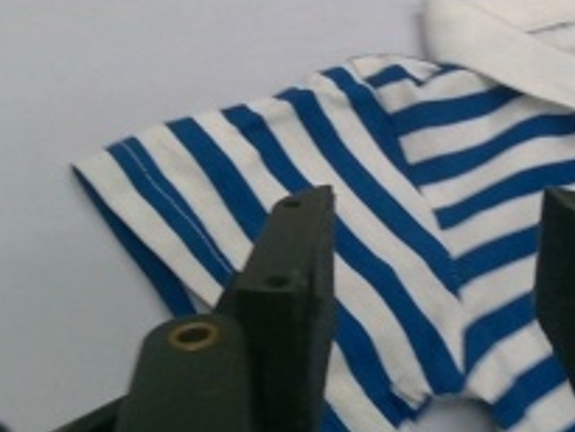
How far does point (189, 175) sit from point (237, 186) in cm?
1.4

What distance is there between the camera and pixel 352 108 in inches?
8.27

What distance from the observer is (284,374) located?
0.080 m

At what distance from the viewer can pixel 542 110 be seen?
0.736 feet

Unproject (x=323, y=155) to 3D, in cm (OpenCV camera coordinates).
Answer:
(1.3, -2.0, 19.9)

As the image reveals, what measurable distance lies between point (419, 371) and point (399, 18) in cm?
15.0

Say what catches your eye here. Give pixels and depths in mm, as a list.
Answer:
- striped shirt [565, 158]: 213 mm

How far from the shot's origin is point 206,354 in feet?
0.235

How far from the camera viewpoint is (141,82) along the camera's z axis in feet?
0.679

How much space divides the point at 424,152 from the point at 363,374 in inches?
3.27

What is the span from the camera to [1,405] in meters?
0.147

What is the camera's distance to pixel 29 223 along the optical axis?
174mm

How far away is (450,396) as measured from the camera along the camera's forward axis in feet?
0.517

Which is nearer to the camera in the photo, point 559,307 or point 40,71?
point 559,307

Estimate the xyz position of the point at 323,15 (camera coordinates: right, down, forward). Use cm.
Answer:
(1.5, -7.8, 23.9)

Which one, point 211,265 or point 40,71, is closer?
point 211,265

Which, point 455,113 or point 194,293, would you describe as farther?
point 455,113
